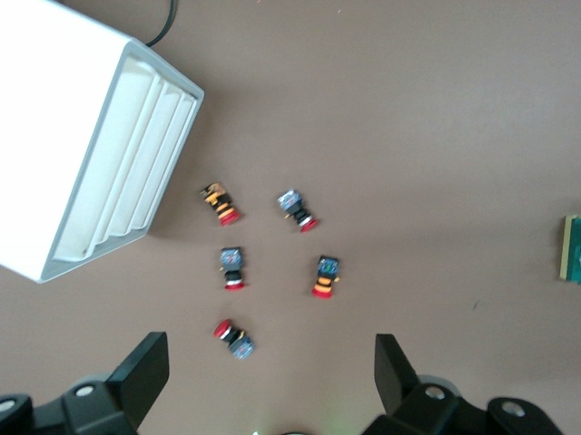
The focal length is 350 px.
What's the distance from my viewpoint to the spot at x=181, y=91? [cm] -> Along the camera's viewing axis, the spot at x=181, y=91 is 53.8 cm out.
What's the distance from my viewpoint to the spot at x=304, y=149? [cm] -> Along the camera's viewing axis, the spot at x=304, y=149 is 64.1 cm out.
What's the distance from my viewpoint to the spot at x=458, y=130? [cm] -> Along the camera's viewing axis, the spot at x=458, y=130 is 63.3 cm out.
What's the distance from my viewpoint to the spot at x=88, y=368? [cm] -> Along the camera's viewing axis, the spot at x=88, y=368 is 71.3 cm out.
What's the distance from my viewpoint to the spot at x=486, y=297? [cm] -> Along the camera's viewing axis, the spot at x=486, y=297 is 68.1 cm out.
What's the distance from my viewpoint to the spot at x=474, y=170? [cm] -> Along the camera's viewing axis, the spot at x=474, y=170 is 64.4 cm out.
